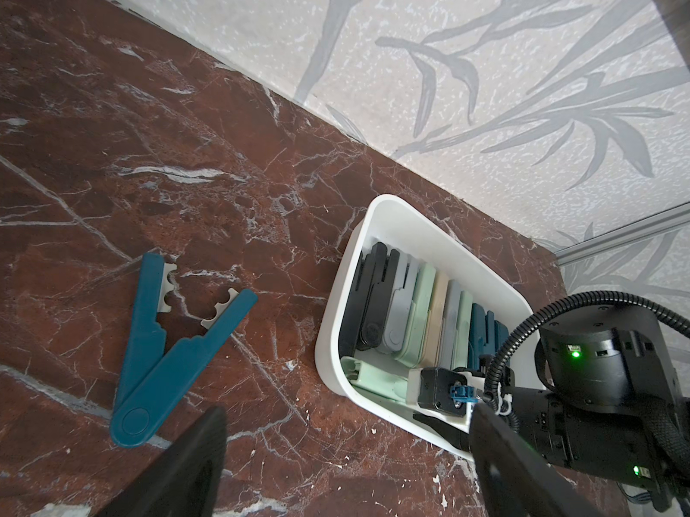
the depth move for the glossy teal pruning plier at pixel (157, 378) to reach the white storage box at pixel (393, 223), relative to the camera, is farther
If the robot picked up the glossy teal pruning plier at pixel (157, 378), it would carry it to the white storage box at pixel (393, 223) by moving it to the right in the frame.
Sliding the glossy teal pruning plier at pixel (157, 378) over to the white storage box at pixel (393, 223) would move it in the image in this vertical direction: up.
